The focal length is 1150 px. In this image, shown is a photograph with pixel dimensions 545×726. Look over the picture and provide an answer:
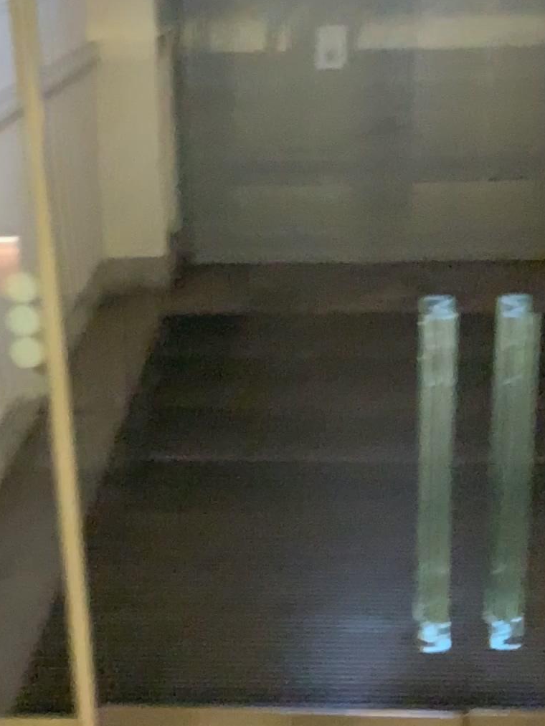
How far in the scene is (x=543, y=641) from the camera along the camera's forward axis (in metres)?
4.43

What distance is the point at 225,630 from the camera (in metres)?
4.51

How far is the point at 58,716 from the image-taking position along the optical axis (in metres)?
3.99

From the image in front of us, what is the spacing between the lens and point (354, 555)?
5.01 m

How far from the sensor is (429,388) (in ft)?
11.4

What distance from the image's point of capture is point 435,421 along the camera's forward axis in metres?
3.58
